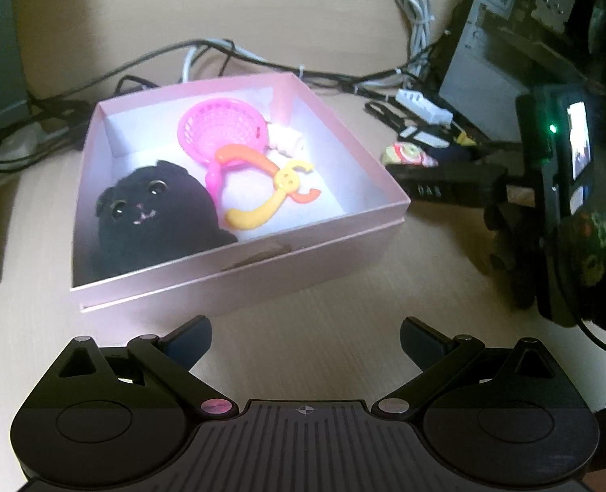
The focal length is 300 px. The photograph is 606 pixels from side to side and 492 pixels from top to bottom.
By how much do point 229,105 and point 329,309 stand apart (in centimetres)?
20.4

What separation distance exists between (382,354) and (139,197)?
0.558ft

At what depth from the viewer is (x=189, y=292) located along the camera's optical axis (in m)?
0.146

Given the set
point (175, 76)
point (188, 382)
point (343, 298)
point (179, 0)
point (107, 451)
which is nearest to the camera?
point (107, 451)

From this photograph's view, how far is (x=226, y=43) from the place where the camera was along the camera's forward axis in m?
0.279

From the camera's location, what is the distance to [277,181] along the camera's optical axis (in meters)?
0.240

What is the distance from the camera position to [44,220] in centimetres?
20.1

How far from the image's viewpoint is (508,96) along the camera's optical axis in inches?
10.98

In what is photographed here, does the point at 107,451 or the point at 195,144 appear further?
the point at 195,144

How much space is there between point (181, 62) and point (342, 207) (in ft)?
0.873

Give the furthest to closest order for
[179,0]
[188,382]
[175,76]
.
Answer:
[175,76]
[179,0]
[188,382]

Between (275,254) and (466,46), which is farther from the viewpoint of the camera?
(466,46)

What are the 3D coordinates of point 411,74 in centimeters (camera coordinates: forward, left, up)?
(39.9, -17.2, 27.2)

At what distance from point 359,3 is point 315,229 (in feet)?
1.202

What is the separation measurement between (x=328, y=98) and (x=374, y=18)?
0.148m

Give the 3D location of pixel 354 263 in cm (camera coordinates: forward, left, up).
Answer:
(20.4, -3.5, -1.2)

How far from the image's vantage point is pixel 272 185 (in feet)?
0.840

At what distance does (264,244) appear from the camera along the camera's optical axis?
14.6 cm

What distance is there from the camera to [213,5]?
0.255 metres

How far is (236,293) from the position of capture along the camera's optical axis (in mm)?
169

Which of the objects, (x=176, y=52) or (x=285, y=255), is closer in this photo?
(x=285, y=255)

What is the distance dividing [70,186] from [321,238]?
0.835ft

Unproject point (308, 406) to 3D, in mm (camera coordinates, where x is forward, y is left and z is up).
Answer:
(61, -1, -36)
